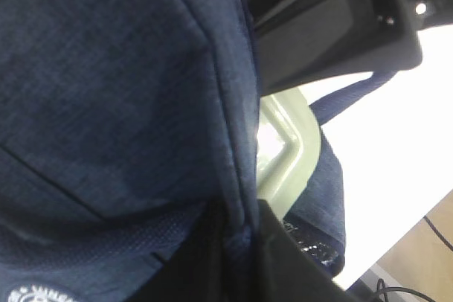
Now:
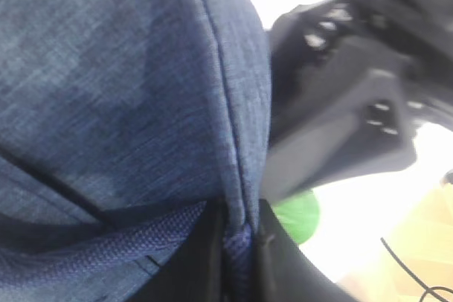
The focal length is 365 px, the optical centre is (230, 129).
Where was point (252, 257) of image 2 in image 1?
on the gripper
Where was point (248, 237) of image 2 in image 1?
moved
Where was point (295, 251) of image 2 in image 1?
on the gripper
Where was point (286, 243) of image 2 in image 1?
on the gripper
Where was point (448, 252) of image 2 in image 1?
out of view
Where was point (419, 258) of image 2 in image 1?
out of view
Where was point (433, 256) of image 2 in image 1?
out of view
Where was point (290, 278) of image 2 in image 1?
on the gripper
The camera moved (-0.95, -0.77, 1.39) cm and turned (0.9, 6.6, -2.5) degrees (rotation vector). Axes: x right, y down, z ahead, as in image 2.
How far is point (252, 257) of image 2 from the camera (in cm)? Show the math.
In image 1: it moves with the camera, so can't triangulate
Estimated depth ≈ 9.3 cm
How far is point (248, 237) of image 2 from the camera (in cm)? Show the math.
In image 1: it moved, so can't triangulate
Estimated depth ≈ 9.3 cm
